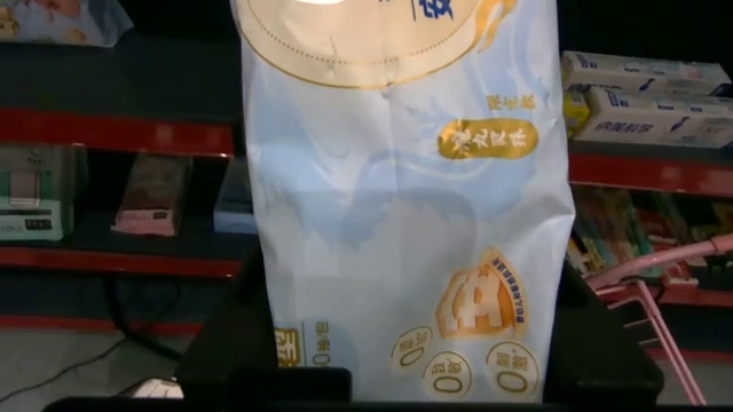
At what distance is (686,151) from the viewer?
19.48 inches

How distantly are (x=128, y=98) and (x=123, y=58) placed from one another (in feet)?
0.255

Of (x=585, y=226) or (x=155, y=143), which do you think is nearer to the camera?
(x=155, y=143)

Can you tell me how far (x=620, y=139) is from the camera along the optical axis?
49.0 centimetres

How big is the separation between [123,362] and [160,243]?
23.54 inches

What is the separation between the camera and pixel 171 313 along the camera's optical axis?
1.093m

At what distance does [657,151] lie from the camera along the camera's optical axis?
491mm

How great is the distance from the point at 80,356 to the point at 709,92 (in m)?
1.573

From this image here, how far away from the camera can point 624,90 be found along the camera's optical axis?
0.474 m

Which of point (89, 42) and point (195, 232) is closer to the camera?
point (89, 42)

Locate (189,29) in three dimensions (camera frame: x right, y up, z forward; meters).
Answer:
(-0.245, 0.242, 0.512)

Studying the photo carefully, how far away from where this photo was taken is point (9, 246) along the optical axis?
0.724 m

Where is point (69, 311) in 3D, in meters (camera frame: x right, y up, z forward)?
(-0.855, -0.309, 1.063)

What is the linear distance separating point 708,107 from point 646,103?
0.077m

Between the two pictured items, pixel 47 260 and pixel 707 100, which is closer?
pixel 707 100

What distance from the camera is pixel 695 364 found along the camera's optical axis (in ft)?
3.884

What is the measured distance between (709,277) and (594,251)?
1.021ft

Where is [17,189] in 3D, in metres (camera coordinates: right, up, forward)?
(-0.670, 0.029, 0.711)

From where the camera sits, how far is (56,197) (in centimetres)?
72.4

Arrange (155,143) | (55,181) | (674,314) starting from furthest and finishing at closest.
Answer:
1. (674,314)
2. (55,181)
3. (155,143)

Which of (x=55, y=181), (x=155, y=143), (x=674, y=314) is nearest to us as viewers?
(x=155, y=143)

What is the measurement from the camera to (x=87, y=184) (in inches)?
31.98

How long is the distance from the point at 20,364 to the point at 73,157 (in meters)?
0.797
